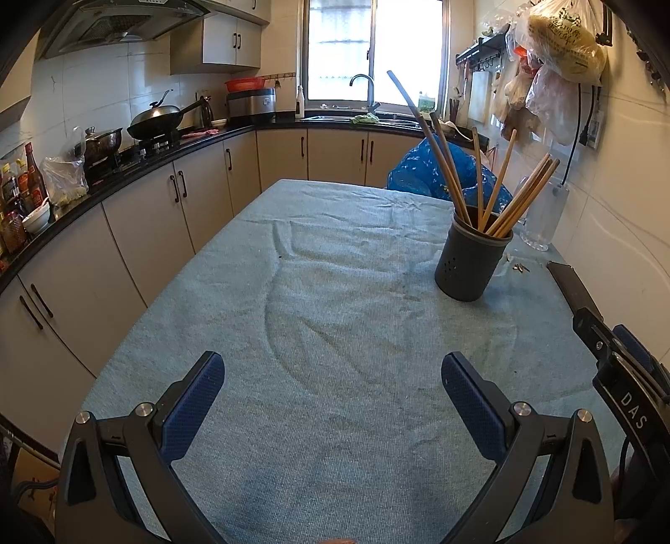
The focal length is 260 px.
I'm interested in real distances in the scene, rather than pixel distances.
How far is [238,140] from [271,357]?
4.743ft

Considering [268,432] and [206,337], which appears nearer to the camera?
[268,432]

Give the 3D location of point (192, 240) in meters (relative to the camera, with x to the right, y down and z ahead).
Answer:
(-0.686, -0.185, 1.110)

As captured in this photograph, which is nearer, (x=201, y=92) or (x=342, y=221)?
(x=342, y=221)

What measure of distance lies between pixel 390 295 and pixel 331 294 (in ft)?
0.231

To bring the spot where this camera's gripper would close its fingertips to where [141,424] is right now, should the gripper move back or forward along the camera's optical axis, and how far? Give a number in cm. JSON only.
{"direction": "back", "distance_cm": 7.7}

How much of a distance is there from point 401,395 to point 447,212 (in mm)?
435

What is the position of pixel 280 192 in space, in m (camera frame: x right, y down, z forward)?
(-0.119, -0.195, 0.549)

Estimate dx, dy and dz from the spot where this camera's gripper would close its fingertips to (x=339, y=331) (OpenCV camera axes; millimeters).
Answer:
(7, 20, 132)

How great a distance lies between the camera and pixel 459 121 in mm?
1457

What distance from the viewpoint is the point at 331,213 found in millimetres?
470

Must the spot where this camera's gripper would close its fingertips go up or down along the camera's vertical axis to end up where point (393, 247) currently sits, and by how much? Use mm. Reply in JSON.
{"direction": "up", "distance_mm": 84}

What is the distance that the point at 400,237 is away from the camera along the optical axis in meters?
0.414

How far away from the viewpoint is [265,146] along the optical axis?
4.819 ft

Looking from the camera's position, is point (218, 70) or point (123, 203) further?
point (218, 70)

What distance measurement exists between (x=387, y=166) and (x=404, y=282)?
50.46 inches

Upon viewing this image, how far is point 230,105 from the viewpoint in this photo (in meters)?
1.305

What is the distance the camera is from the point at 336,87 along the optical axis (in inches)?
65.86

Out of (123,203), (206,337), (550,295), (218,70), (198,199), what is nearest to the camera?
(206,337)

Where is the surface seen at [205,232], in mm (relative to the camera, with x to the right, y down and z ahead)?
(-663, -240, 1203)

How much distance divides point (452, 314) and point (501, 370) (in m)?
0.093

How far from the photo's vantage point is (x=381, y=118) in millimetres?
1567

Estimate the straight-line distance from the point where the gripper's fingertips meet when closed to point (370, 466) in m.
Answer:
0.116

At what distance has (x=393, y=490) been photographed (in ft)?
0.462

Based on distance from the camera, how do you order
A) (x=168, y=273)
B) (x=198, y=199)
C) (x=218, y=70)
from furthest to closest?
(x=218, y=70), (x=198, y=199), (x=168, y=273)

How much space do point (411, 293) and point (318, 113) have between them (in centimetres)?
190.5

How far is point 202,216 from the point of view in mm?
1151
